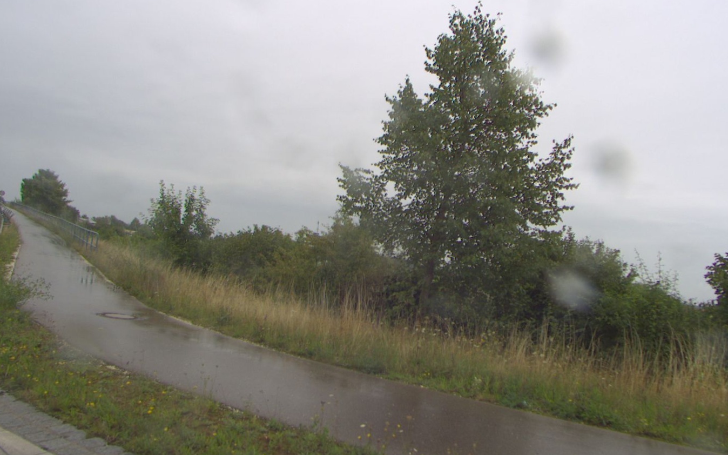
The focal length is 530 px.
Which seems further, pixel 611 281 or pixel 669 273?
pixel 611 281

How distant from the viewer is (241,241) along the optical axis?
20.2 m

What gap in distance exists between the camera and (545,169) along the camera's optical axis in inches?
431

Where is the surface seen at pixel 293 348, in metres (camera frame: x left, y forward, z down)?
(1.02, 7.66, 1.69)

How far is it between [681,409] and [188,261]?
63.8ft

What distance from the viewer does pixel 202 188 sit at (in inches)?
920

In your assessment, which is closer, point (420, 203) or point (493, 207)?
point (493, 207)

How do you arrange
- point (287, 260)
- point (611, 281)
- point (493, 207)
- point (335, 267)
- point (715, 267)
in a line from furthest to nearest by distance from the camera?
point (287, 260)
point (335, 267)
point (611, 281)
point (715, 267)
point (493, 207)

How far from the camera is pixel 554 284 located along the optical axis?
46.1 feet

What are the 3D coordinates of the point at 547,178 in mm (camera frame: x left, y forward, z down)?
(-3659, 10616, -940)

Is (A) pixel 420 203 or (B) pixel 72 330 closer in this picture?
(B) pixel 72 330

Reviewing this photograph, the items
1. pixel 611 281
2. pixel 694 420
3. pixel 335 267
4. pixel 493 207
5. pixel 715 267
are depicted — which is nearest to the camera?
pixel 694 420

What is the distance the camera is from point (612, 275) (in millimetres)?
11822

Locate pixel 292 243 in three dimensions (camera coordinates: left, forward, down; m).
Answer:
(2.65, 20.10, 0.58)

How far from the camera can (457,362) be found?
263 inches

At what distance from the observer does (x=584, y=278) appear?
39.8 ft

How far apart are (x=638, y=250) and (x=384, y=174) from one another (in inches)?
204

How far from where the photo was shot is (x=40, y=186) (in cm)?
7888

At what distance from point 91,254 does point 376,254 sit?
52.7ft

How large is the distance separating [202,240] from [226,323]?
1489 centimetres

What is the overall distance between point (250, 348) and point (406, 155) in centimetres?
478

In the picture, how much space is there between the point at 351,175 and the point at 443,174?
9.76 feet

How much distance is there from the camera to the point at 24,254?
21.1 meters
